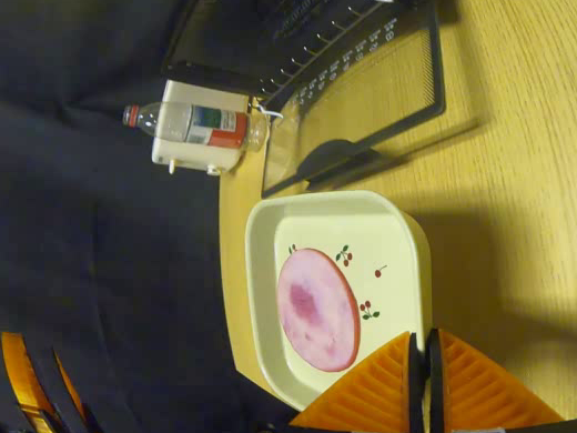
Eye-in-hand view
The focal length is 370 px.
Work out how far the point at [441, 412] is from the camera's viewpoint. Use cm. Along the camera's viewing axis, the point at [441, 412] is 8.0 centimeters out.
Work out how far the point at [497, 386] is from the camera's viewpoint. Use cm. Along the camera's viewing axis, the point at [497, 386] is 8.5 centimeters out.
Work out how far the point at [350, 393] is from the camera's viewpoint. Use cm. Along the camera's viewing axis, the point at [350, 393] is 10.0 centimeters out.
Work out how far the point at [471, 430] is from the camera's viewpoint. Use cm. Along the camera's viewing axis, the point at [471, 430] is 6.9 centimeters out.
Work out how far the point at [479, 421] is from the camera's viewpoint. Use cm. Along the camera's viewing axis, the point at [479, 421] is 7.1 centimeters out.
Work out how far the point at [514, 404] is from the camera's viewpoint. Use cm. Along the camera's viewing axis, the point at [514, 404] is 7.4 centimeters out.
